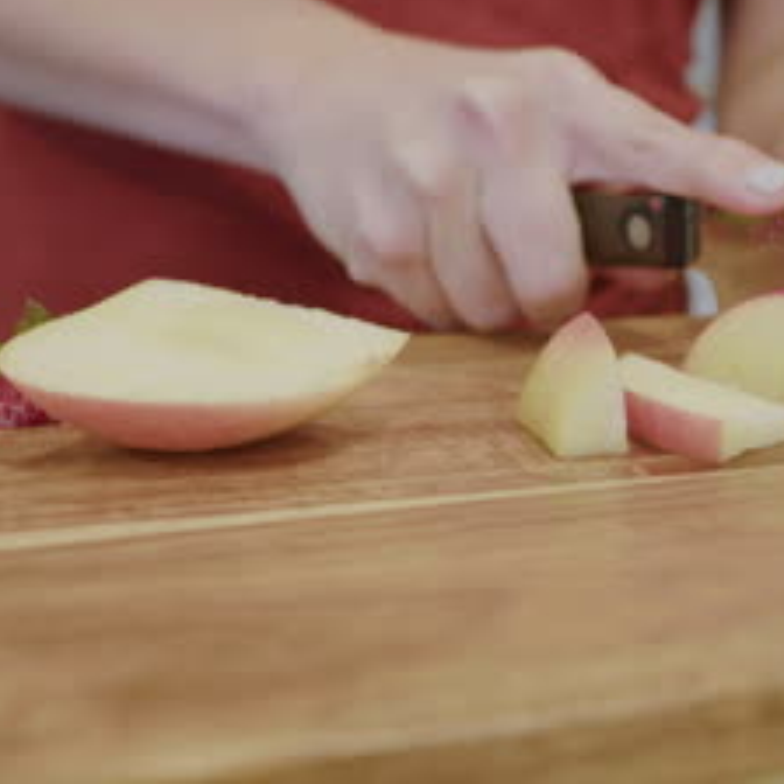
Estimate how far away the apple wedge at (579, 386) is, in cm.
44.5
